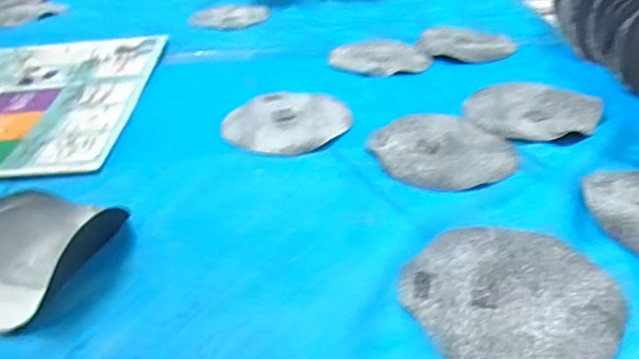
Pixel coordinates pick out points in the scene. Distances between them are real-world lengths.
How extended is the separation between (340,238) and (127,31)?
2.020 ft

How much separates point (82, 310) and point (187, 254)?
8.6 centimetres

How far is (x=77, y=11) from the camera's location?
0.948m

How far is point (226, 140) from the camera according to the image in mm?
573

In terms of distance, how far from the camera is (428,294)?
1.239 feet

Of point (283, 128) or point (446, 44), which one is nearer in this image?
point (283, 128)

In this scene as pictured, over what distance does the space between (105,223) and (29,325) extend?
0.094 metres

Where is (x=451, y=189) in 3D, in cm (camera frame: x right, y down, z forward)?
(12.2, 0.9, 48.1)

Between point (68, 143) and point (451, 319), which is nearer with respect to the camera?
point (451, 319)

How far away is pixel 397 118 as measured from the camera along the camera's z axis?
59.8 cm

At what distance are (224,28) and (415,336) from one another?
2.274ft

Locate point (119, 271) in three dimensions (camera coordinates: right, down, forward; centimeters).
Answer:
(-16.0, 7.3, 41.7)

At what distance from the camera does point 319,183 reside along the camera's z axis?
49.6 cm

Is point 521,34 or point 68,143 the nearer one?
point 68,143

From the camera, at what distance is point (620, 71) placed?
645mm

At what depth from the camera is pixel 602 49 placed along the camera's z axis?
0.673 m

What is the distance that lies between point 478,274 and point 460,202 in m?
0.090

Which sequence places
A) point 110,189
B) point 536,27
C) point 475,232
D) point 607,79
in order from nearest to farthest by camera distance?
point 475,232, point 110,189, point 607,79, point 536,27

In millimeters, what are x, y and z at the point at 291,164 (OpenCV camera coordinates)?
(-28, -15, 526)

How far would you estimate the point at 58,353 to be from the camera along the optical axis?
0.357 m

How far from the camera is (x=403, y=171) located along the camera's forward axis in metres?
0.504

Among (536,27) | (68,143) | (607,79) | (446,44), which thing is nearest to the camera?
(68,143)

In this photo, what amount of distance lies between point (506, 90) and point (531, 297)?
1.105 ft
